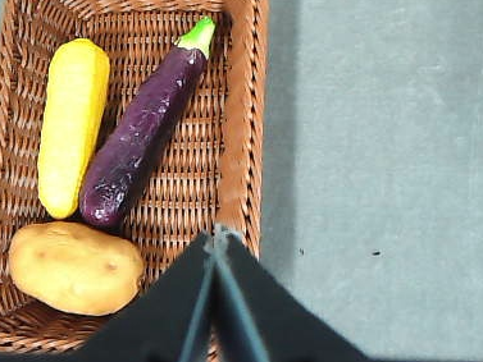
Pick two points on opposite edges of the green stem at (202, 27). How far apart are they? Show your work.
Real size ≈ 2.7 cm
Edges: (193, 49), (207, 16)
Size in the image = √((207 - 193)² + (49 - 16)²) = 36 px
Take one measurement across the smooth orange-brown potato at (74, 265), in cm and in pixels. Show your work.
Real size ≈ 5.7 cm
Edges: (59, 310), (89, 226)
Size in the image = √((89 - 59)² + (310 - 226)²) = 89 px
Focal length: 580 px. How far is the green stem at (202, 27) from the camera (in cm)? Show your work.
Distance = focal length · real size / size in the image = 580 · 2.7 / 36 = 43.5 cm
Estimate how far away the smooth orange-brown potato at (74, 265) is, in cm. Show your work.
Distance = focal length · real size / size in the image = 580 · 5.7 / 89 = 37.1 cm
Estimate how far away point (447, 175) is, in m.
0.419
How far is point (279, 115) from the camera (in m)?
0.446
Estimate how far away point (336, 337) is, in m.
0.085
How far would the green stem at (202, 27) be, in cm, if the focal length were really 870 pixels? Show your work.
Distance = focal length · real size / size in the image = 870 · 2.7 / 36 = 65.2 cm
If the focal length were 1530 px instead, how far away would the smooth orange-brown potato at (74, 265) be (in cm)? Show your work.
Distance = focal length · real size / size in the image = 1530 · 5.7 / 89 = 98.0 cm
